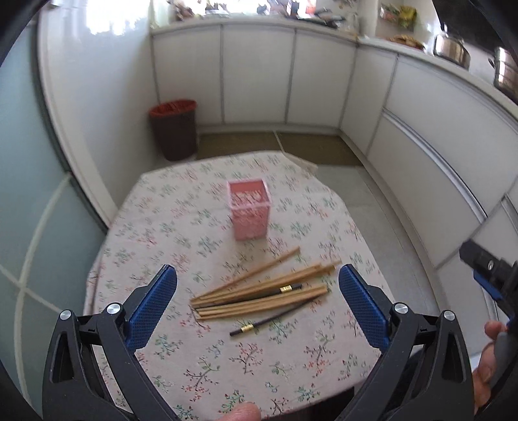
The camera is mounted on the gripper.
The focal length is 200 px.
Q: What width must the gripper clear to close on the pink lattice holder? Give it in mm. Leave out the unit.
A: 69
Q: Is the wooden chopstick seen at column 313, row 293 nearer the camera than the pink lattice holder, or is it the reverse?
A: wooden chopstick
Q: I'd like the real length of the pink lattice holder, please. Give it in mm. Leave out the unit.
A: 117
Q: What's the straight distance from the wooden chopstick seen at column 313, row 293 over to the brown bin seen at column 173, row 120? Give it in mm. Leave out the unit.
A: 940
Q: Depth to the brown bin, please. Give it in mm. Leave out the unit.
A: 845
